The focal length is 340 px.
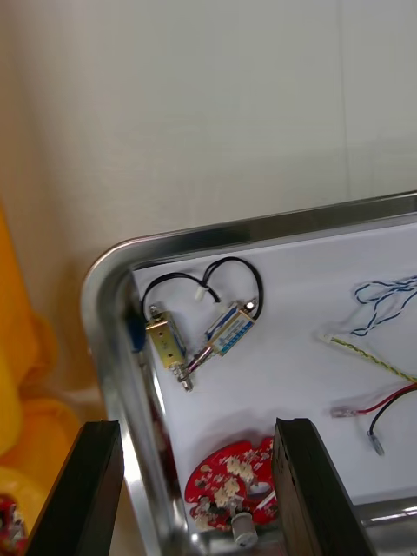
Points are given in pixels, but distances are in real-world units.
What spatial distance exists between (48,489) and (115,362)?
68mm

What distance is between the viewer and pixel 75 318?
212 mm

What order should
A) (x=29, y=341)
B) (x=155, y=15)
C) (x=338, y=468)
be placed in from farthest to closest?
(x=338, y=468) > (x=29, y=341) > (x=155, y=15)

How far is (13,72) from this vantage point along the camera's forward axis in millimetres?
179

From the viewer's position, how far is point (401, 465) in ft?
0.82

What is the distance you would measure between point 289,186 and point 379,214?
5.1 cm

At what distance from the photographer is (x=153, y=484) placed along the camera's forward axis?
218 mm

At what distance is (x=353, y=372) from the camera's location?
9.01 inches

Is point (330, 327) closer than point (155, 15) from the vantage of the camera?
No

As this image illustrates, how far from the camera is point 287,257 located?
0.21m

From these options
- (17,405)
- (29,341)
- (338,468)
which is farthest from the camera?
(338,468)

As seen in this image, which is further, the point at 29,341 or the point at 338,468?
the point at 338,468

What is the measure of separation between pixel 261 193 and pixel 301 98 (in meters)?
0.06

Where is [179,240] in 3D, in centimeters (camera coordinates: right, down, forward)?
(-1.1, -1.5, 17.4)

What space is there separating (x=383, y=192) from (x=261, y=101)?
9.0 centimetres

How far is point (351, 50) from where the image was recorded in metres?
0.18

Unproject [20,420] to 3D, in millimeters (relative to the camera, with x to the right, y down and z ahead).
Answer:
(-82, 69, 153)

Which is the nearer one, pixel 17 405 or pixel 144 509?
pixel 17 405

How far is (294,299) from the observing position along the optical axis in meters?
0.21

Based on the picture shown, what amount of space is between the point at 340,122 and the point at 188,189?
0.311 ft

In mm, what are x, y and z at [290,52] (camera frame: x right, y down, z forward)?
(49, -118, 183)

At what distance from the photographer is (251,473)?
22.5 centimetres

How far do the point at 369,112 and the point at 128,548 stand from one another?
34.4 cm
